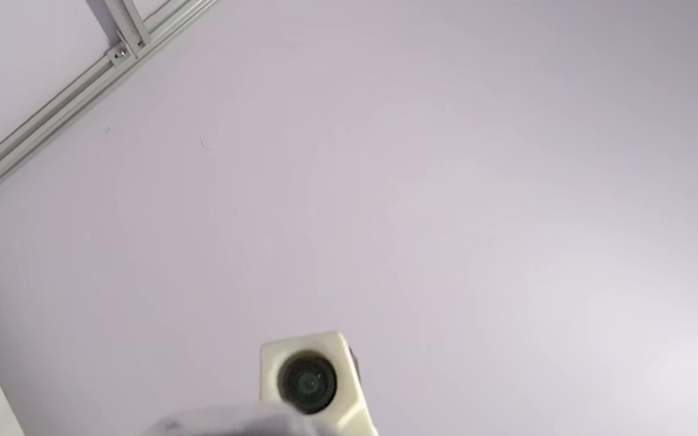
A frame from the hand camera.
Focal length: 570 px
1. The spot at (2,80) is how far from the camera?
64.8 centimeters
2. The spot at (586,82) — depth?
79.0 centimeters
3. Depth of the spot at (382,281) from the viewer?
73.0 centimeters
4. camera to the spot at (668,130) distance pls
78.1 centimeters
